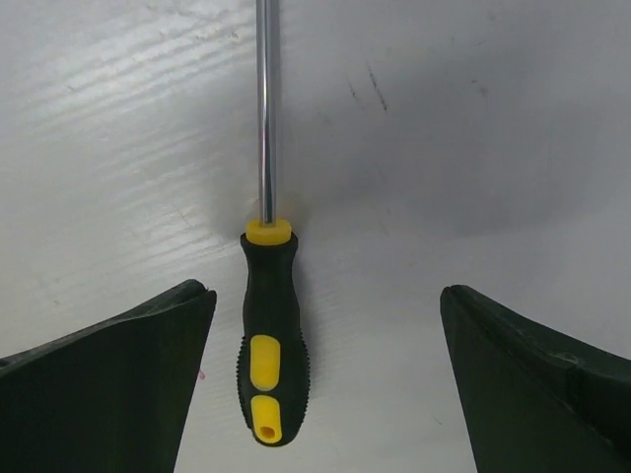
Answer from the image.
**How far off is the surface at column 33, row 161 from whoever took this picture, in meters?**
approx. 0.159 meters

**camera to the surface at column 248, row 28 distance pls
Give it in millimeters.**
approx. 140 millimeters

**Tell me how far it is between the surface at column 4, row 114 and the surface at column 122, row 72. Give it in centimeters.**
approx. 4.6 centimeters

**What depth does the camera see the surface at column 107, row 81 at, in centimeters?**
approx. 14.7 centimeters

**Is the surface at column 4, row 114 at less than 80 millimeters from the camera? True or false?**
false

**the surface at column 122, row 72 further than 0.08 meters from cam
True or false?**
true

